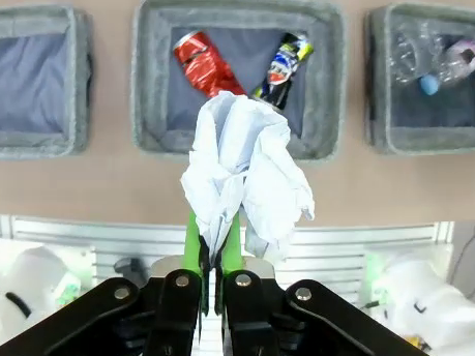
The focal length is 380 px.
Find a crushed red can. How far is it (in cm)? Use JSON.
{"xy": [208, 73], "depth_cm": 51.7}
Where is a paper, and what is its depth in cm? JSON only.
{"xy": [241, 164], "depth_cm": 13.9}
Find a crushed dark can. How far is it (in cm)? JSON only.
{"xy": [296, 46], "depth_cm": 49.9}
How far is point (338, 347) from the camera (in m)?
0.09
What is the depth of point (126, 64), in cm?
56.7
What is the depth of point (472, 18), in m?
0.47
